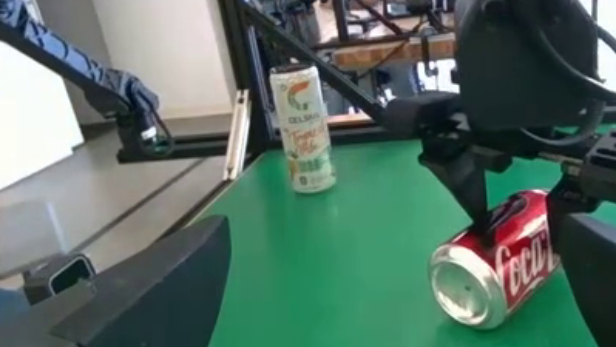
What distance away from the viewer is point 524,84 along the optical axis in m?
0.206

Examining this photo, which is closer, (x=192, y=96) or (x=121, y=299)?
(x=121, y=299)

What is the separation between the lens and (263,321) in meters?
0.415

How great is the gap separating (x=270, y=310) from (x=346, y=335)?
0.078 metres

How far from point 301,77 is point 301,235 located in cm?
18.9

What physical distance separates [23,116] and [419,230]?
13.214 ft

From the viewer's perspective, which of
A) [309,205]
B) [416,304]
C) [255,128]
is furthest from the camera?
[255,128]

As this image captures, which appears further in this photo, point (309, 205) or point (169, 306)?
point (309, 205)

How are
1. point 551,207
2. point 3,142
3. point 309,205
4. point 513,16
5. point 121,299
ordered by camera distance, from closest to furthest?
1. point 121,299
2. point 513,16
3. point 551,207
4. point 309,205
5. point 3,142

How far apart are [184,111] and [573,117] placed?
4.467m

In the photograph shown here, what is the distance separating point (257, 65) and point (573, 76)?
60.7cm

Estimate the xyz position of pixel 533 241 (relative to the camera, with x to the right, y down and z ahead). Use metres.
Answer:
(0.156, 0.047, 0.334)

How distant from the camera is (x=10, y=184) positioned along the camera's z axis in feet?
12.348

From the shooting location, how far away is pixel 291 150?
62.9 cm

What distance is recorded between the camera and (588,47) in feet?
0.639

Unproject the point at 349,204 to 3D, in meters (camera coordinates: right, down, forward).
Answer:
(0.051, 0.037, 0.599)

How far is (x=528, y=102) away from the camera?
209 mm

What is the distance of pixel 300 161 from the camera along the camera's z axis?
62.8 centimetres

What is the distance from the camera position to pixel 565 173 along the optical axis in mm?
293

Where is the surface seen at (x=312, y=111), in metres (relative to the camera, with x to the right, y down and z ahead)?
(0.007, -0.075, 0.613)

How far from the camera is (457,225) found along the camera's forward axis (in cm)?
49.8

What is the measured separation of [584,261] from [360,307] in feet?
1.066

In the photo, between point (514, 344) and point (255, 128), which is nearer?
point (514, 344)
